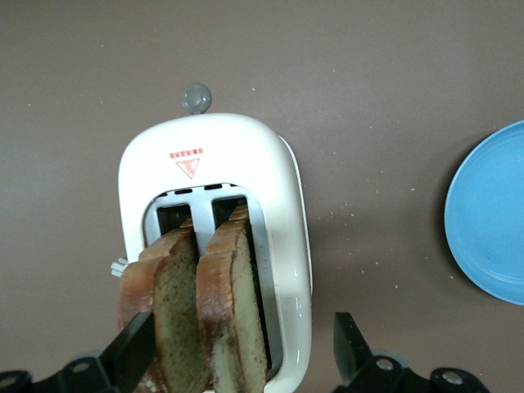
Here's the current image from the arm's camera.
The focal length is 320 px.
In the end effector's own frame, reaching the bread slice at column 157, row 284 takes a move of 4.9 centimeters left, 1.5 centimeters up and 1.1 centimeters forward.
Centering the tool tip on the blue plate at column 485, row 202 calls for a sideways translation of 25.2 centimeters right.
From the lens, the blue plate at column 485, row 202 is about 34.5 centimeters away.
For pointing at the blue plate at column 485, row 202, the required shift in the wrist image is up.
